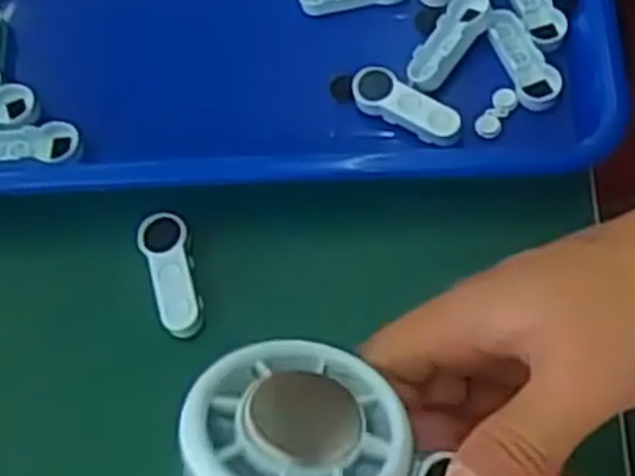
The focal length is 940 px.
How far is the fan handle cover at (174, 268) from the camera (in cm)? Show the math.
Edges: (157, 213), (182, 339)
Physical span ≈ 5.0 cm
Span in the image = √((182 − 157)² + (339 − 213)²) = 128 px
Distance = focal length × physical span ÷ span in the image = 940 × 5.0 ÷ 128 = 36.7 cm
